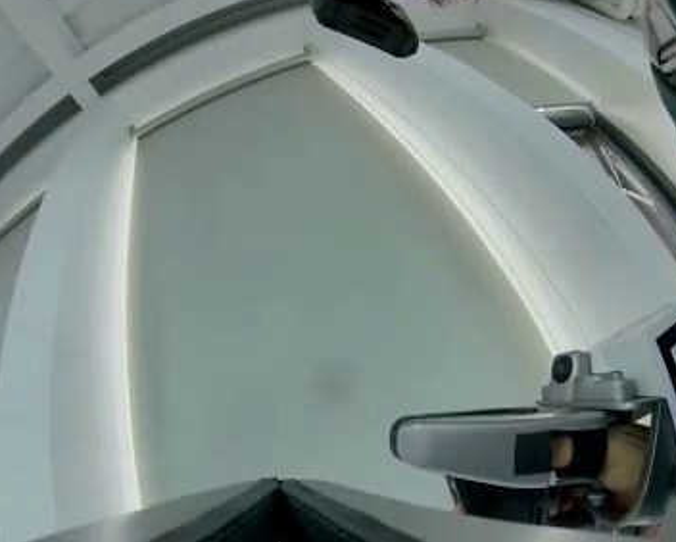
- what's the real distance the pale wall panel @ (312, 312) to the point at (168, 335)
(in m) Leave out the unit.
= 0.288
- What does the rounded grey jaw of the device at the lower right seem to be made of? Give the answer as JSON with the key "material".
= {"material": "plastic"}
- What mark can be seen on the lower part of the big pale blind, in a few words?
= a faint, dark, blurry spot
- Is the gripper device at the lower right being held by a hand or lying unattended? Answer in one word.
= Held
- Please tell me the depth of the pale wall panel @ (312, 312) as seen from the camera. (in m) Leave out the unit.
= 0.485
